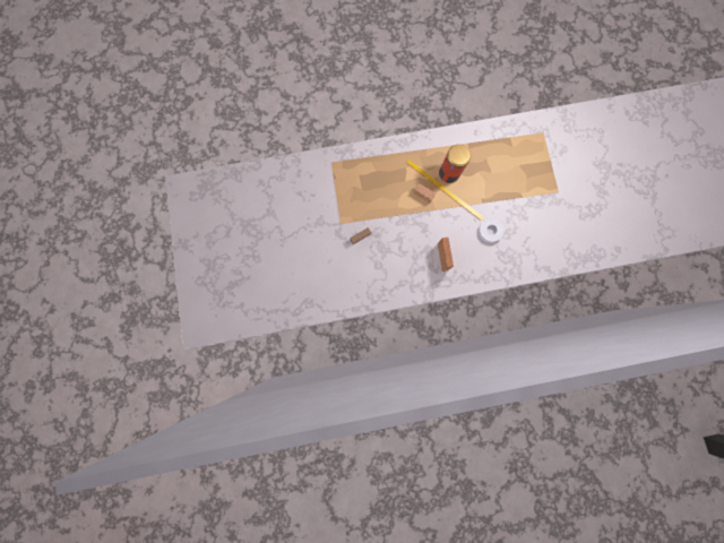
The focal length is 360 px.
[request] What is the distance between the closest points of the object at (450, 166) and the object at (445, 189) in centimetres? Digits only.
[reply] 1.2
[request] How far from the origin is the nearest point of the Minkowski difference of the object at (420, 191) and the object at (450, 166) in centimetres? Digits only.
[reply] 5.8
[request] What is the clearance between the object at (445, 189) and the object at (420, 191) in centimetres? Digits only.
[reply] 3.4
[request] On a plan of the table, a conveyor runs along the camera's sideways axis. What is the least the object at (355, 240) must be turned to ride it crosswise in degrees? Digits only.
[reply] 58
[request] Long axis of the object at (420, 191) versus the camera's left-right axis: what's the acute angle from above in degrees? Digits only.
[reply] 34
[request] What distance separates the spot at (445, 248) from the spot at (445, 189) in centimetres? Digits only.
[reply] 21.0
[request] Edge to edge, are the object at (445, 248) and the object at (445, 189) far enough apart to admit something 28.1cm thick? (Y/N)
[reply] N
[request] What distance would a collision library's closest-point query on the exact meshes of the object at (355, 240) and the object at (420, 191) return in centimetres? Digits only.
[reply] 17.9
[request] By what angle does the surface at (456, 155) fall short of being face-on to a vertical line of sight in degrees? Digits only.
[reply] 2
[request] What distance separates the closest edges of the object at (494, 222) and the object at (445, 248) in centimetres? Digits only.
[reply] 11.0
